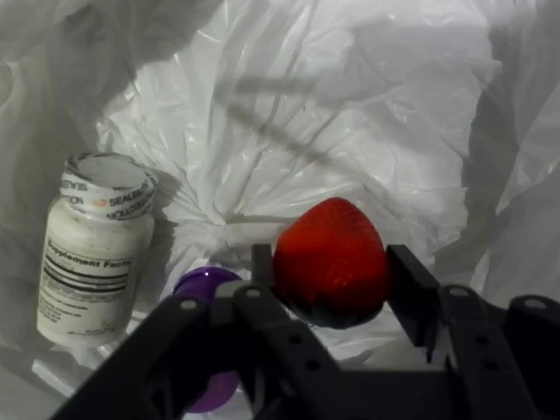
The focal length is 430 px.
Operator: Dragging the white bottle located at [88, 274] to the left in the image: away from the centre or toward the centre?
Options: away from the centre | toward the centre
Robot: away from the centre
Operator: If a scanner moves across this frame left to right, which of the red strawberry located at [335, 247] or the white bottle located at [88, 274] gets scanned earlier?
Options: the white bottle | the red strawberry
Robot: the white bottle
